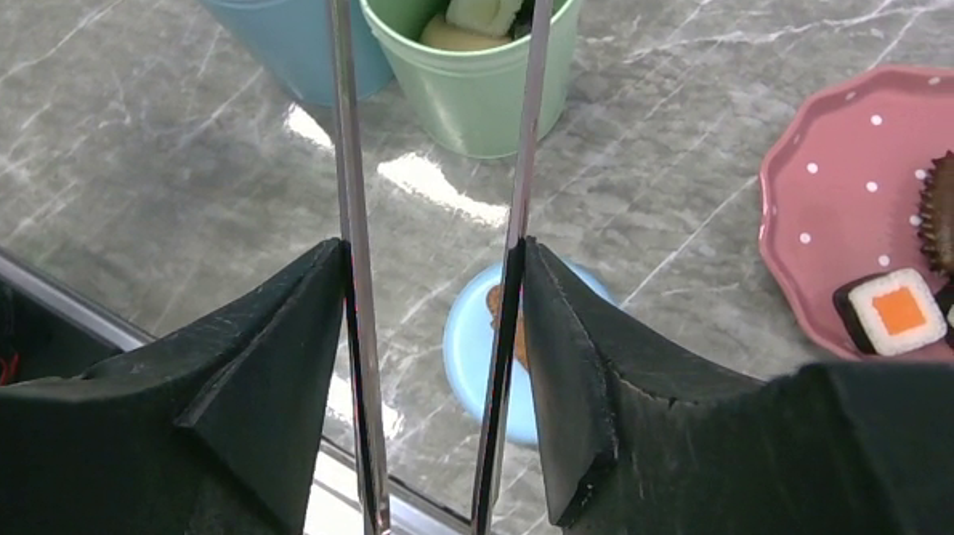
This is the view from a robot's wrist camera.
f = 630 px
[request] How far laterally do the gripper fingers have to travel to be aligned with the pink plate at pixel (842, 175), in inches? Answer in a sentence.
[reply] The side-to-side move that centers the gripper on the pink plate at pixel (842, 175) is 9.5 in to the right.
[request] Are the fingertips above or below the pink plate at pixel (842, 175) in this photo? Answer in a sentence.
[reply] The fingertips appear below the pink plate at pixel (842, 175) in the photo.
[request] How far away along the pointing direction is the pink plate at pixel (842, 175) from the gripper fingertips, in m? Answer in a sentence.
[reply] The gripper's remaining advance to be level with the pink plate at pixel (842, 175) is 0.166 m.
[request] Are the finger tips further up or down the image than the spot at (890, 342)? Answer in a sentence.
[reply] In the image, the finger tips appear further up.
